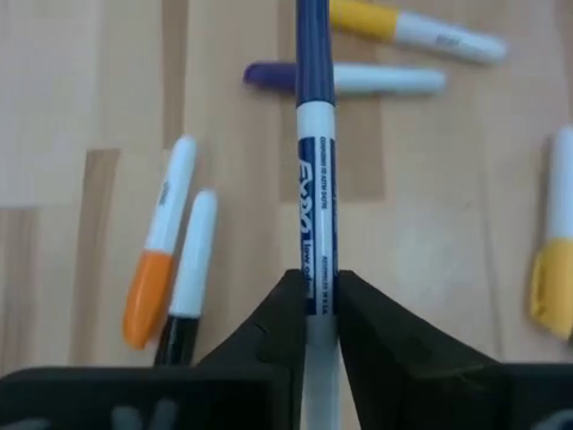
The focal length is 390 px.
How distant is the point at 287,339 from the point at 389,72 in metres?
0.142

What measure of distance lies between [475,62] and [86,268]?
19.9 cm

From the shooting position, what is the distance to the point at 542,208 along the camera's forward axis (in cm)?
16.8

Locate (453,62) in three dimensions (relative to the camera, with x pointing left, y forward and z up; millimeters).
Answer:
(-78, 183, 72)

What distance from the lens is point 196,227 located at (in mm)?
159

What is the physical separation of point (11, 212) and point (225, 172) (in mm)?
96

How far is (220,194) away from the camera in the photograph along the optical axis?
0.171 meters

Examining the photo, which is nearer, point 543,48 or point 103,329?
point 103,329

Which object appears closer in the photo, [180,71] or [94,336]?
[94,336]

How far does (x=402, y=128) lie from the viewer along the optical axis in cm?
17.6

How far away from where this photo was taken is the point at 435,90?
178 millimetres

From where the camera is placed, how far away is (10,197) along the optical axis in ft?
0.562

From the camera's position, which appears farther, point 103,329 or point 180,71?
point 180,71

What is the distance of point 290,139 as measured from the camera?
17.5 centimetres

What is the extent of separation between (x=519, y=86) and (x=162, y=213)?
0.171 metres

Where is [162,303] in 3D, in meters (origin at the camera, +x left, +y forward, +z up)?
(0.050, 0.155, -0.036)

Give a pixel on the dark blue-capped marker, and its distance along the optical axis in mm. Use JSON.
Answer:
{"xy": [312, 179], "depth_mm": 107}

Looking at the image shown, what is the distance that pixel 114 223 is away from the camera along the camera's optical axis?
16.8 cm
